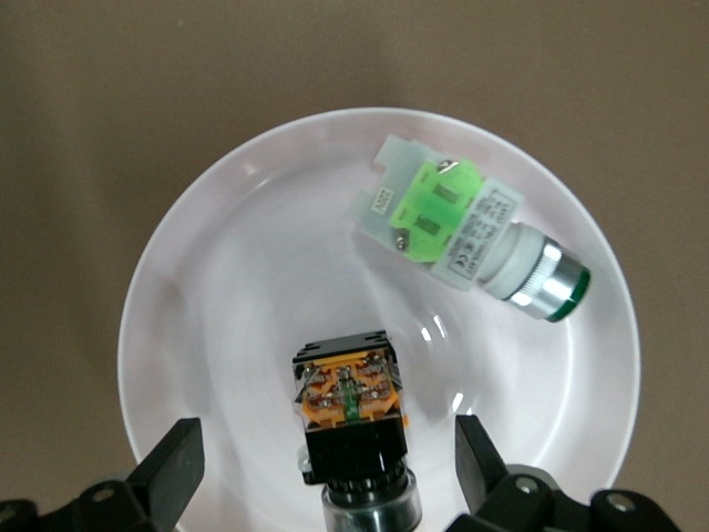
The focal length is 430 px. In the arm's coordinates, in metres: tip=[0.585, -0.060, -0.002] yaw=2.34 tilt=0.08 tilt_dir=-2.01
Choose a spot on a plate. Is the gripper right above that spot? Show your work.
Plate: pixel (257, 268)
Where the gripper would land: (328, 423)
Offset right in the picture ≈ -0.027 m
Offset up in the picture ≈ 0.060 m
Picture right, in the arm's axes = (cos(yaw), sin(yaw)) = (cos(2.34), sin(2.34)) = (-0.696, 0.718)
Picture up, in the arm's axes = (-sin(yaw), cos(yaw)) = (-0.718, -0.696)
Move = offset right · picture right + offset up · picture up = -0.027 · (-0.696, 0.718) + 0.060 · (-0.718, -0.696) = (-0.024, -0.061) m
Goal = tip + move = (0.585, -0.060) + (-0.024, -0.061) = (0.561, -0.121) m
Distance to move = √((-0.024)² + (-0.061)²) = 0.066 m
Lined up (within 0.02 m)? 0.066 ≥ 0.02, so no
